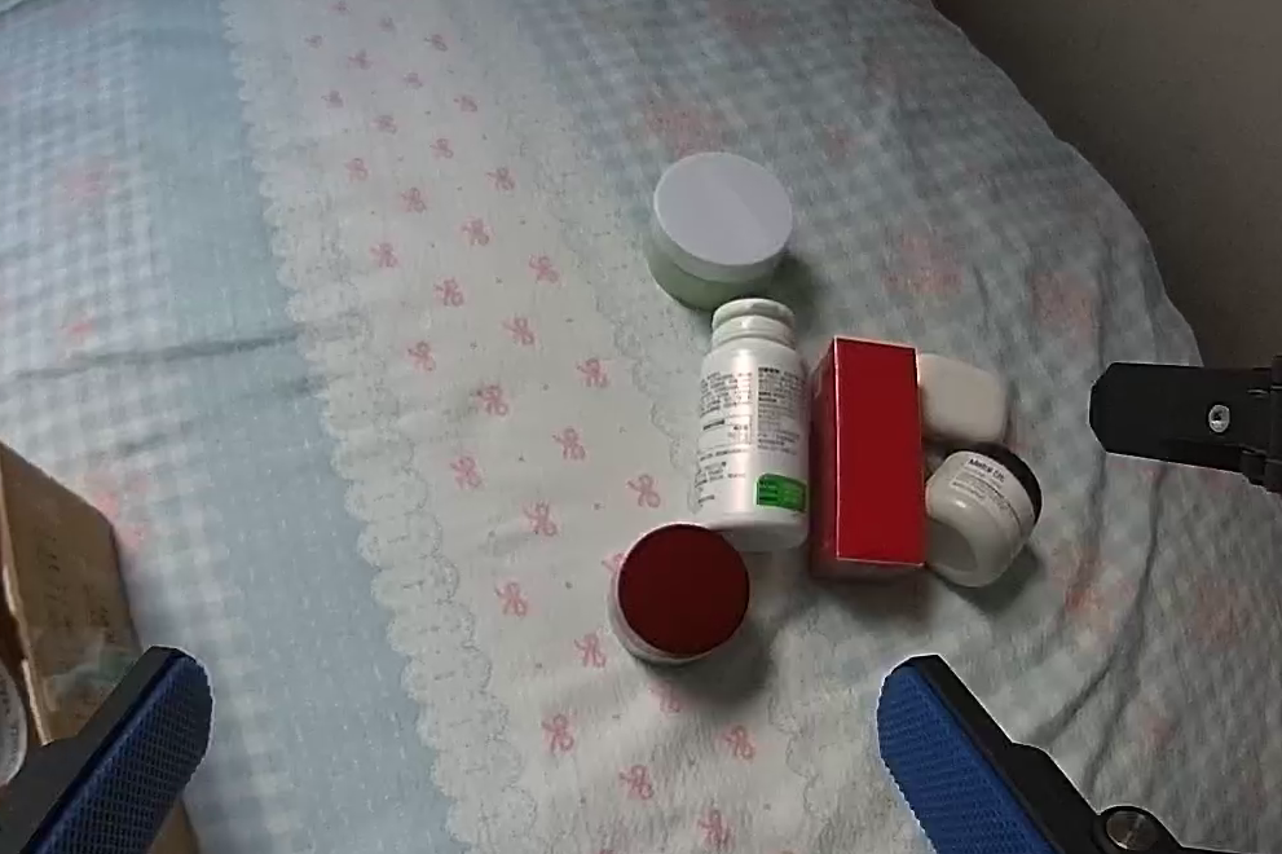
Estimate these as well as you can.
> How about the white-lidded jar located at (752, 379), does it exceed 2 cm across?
Yes.
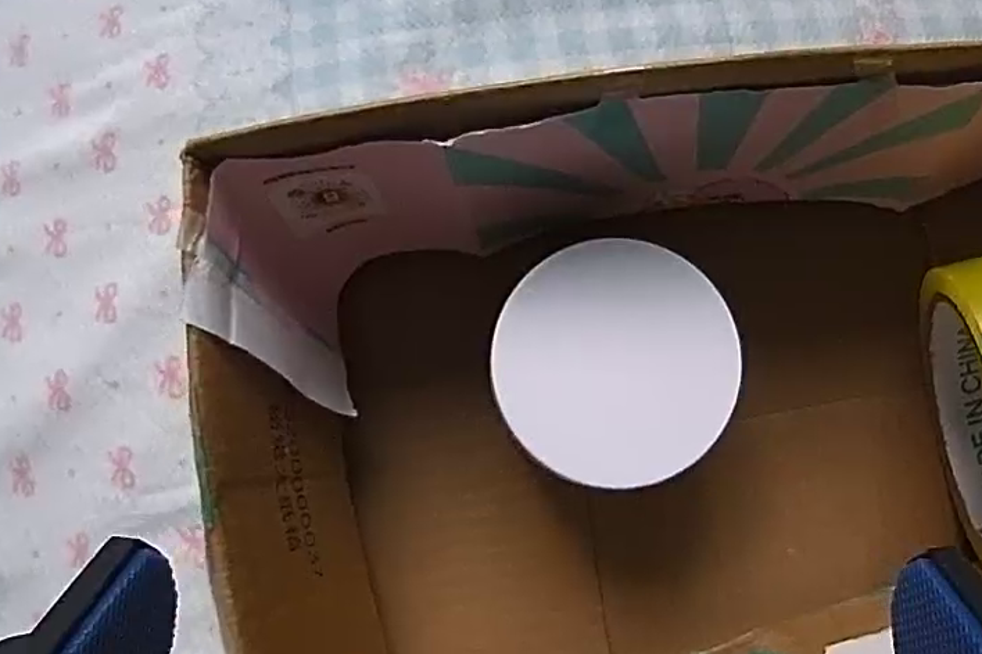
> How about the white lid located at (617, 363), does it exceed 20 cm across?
No.
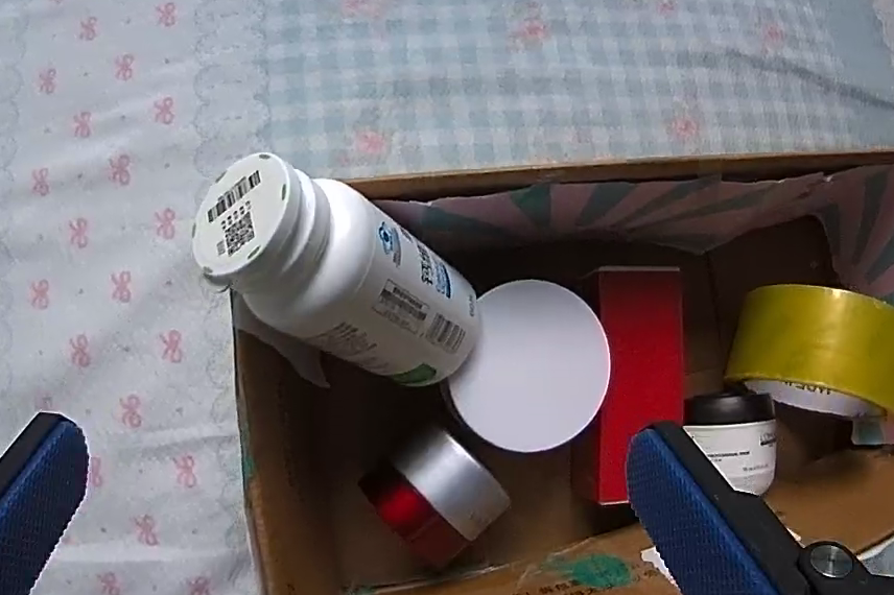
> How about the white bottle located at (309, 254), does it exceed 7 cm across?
No.
